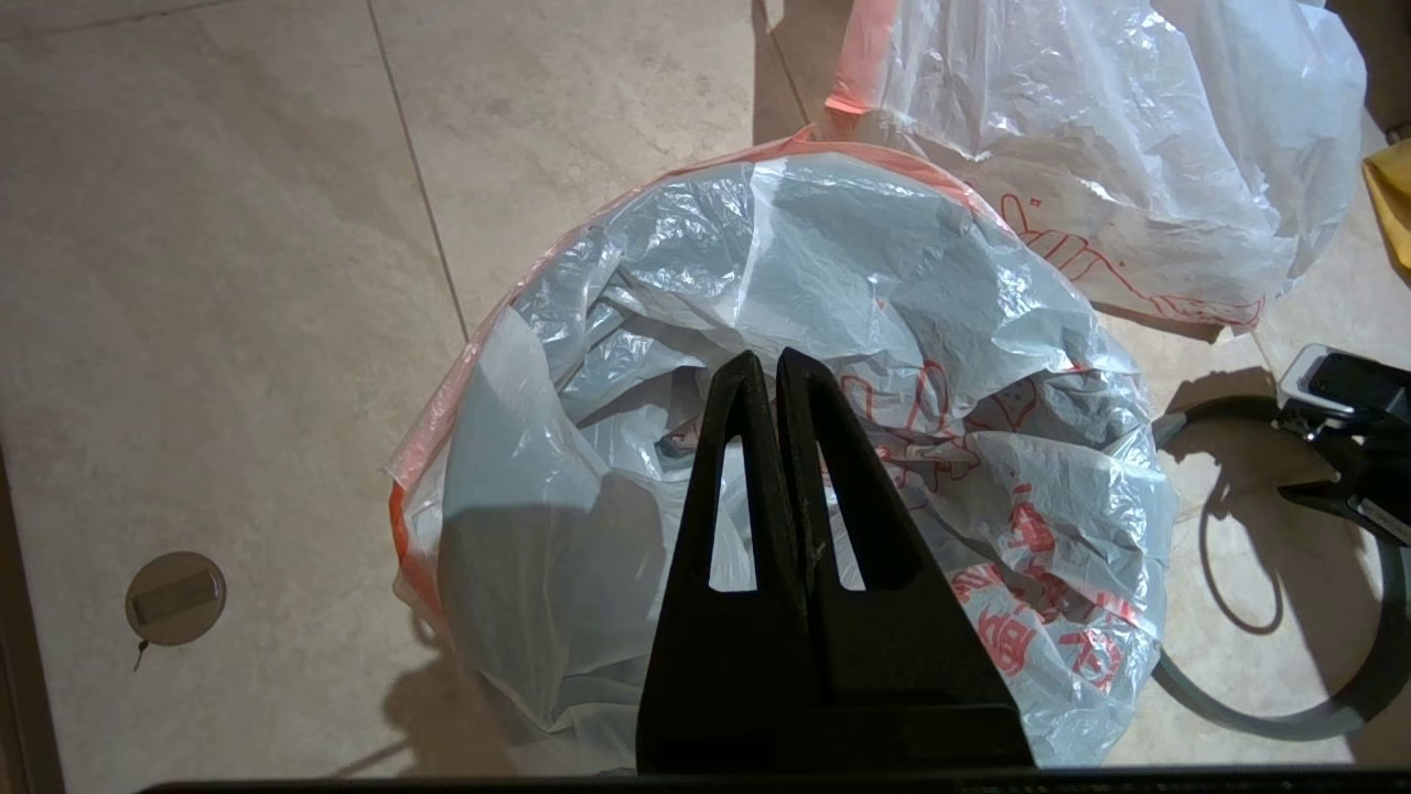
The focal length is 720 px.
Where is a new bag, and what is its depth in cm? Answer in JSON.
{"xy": [881, 330], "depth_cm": 27.9}
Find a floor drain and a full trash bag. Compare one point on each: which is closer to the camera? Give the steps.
Floor drain: pixel (173, 597), depth ≈ 47.0 cm
Full trash bag: pixel (1102, 132), depth ≈ 39.9 cm
Compare the depths: 39.9 < 47.0
Closer to the camera: full trash bag
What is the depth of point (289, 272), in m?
0.526
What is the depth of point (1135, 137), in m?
0.408
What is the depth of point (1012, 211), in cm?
49.7
